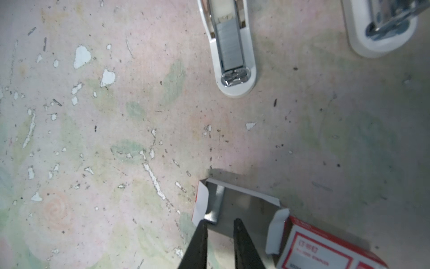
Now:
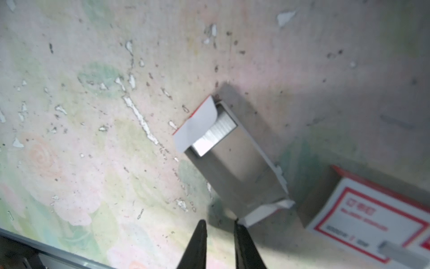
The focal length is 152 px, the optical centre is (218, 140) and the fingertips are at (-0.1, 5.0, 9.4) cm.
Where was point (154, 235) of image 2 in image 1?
out of view
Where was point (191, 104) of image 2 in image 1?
[193, 170]
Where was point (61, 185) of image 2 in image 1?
[66, 238]
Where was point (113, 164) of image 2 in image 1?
[124, 216]
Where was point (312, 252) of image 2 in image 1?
out of view
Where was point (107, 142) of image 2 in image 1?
[123, 197]
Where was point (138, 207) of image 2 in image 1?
[138, 258]
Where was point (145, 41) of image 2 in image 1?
[165, 130]
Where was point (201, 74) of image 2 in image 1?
[200, 152]
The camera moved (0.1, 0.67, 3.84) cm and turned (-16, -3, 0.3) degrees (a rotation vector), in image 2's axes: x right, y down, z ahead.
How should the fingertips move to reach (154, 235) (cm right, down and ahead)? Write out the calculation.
Same point in image 1: out of view, so can't triangulate
Estimated depth ≈ 12.1 cm
Right of the camera ≈ -5.1 cm
Down from the camera ≈ 7.1 cm
Offset = (right, down, depth) − fingertips = (-5.1, 7.1, 12.1) − (-0.1, 5.0, 9.4) = (-5.0, 2.1, 2.7) cm
Is that point where the fingertips would close? no
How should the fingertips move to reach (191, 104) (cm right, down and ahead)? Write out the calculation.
Same point in image 1: (193, 170)
Lens distortion: small, but non-square pixels can throw off triangulation
Estimated depth ≈ 8.1 cm
Right of the camera = (x − centre x) × depth ÷ focal length = (191 − 218) × 8.1 ÷ 152 = -1.4 cm
Down from the camera = (y − centre y) × depth ÷ focal length = (104 − 140) × 8.1 ÷ 152 = -1.9 cm
Offset = (right, down, depth) − fingertips = (-1.4, -1.9, 8.1) − (-0.1, 5.0, 9.4) = (-1.3, -6.9, -1.3) cm
Is that point where the fingertips would close? no
